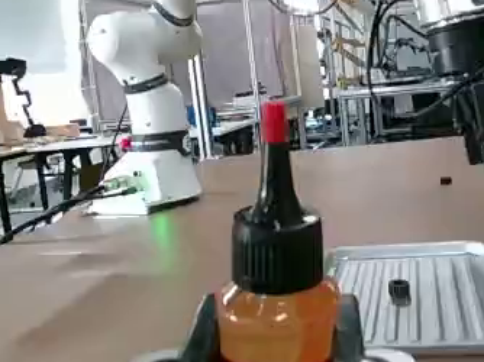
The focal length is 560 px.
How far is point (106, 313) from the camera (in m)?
0.618
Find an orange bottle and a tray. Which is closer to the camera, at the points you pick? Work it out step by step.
Orange bottle: at (278, 306), depth ≈ 12.6 cm
Tray: at (460, 313), depth ≈ 51.8 cm
Depths: 12.6 < 51.8
Answer: orange bottle
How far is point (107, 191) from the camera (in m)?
1.112
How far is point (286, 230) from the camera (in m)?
0.127
